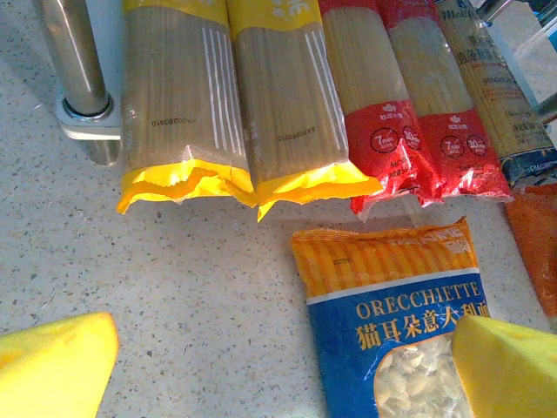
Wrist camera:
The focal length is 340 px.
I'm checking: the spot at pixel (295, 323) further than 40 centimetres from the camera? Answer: Nope.
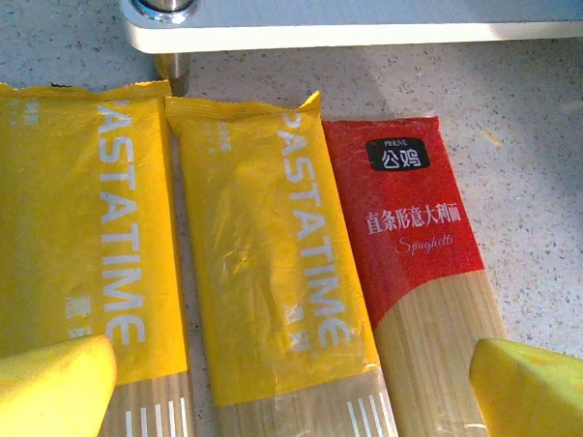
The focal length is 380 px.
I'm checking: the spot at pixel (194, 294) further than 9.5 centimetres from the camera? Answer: Yep.
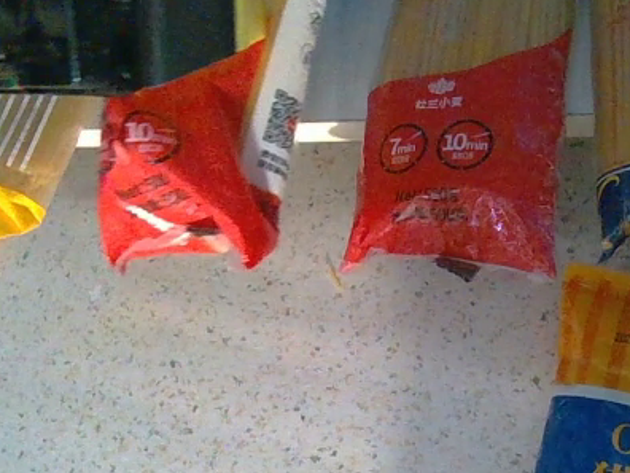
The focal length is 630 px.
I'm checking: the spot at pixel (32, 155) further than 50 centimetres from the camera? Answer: Nope.
